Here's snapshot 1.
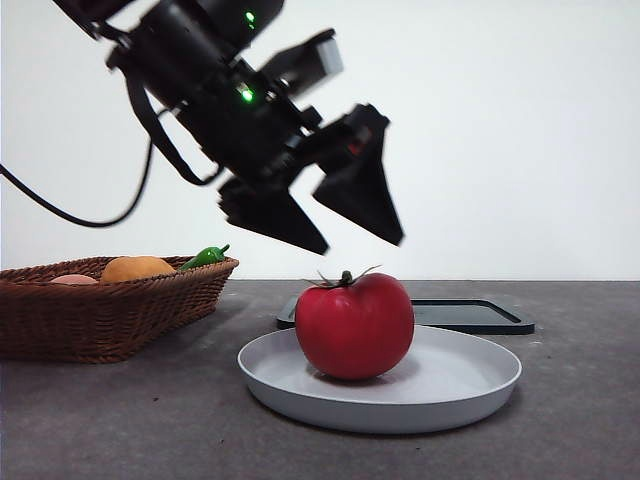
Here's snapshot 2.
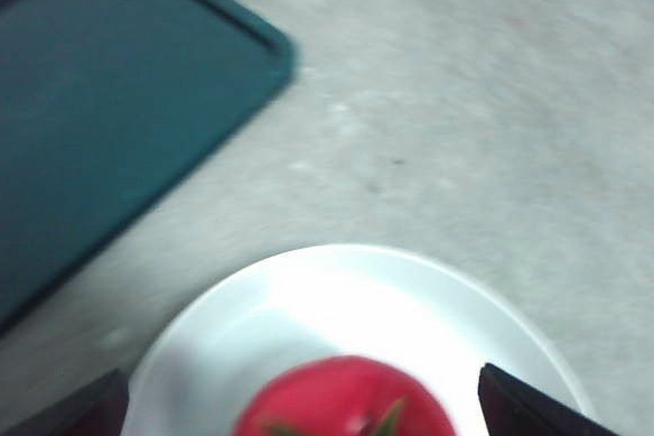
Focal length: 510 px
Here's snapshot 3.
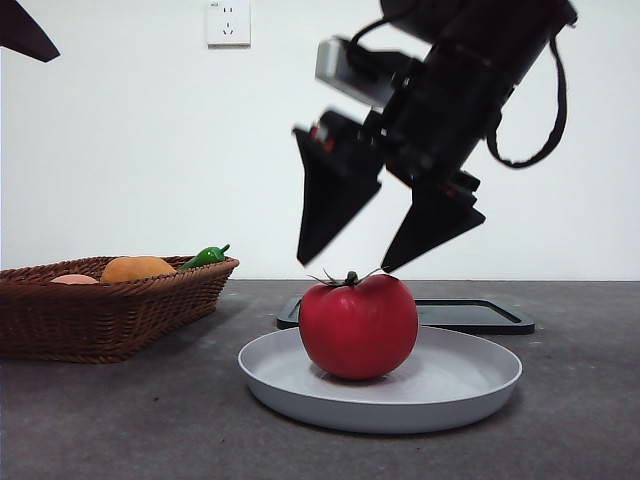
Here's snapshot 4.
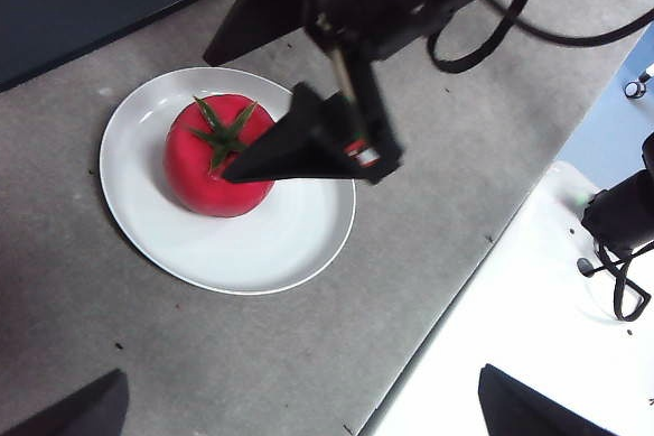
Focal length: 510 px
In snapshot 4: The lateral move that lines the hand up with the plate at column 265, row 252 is 3.1 cm to the left.
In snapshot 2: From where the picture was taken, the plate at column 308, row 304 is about 23.0 cm away.
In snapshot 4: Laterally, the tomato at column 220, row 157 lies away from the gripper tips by 5.7 cm to the left.
